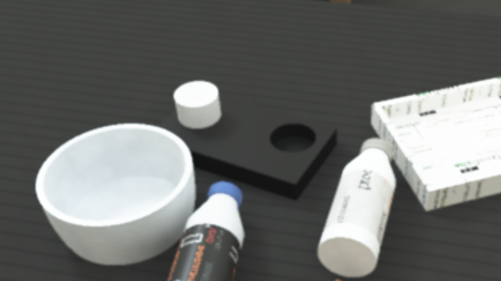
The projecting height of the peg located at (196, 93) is 2.7 centimetres.
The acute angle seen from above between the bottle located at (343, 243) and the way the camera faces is 22 deg.
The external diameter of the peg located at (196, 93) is 4.3 centimetres.
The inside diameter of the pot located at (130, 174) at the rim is 12.1 centimetres.
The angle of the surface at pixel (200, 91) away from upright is 90 deg.
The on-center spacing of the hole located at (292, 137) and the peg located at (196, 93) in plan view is 10.4 centimetres.
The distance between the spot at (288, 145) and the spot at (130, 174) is 15.8 centimetres.
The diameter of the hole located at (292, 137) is 4.6 centimetres.
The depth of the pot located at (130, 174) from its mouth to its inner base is 5.4 centimetres.
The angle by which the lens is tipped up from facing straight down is 51 deg.
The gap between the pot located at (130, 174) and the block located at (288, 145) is 2.0 centimetres.
